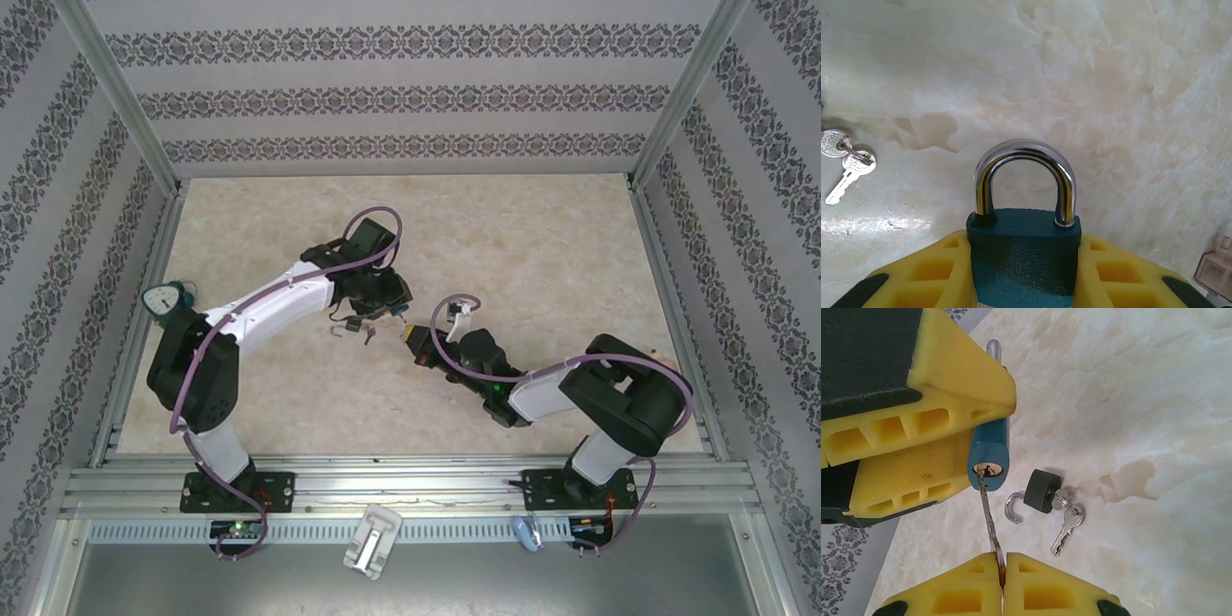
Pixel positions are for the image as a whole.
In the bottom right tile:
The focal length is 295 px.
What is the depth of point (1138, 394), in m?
0.208
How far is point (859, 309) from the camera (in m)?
0.081
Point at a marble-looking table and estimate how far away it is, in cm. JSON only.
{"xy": [1146, 387], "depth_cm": 20.4}
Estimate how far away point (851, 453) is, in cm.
8.2
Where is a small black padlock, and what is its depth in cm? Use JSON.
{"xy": [1043, 491], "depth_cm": 23.2}
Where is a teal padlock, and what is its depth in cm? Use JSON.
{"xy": [988, 446], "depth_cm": 9.4}
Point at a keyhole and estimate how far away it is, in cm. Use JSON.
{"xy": [985, 472], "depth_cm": 11.0}
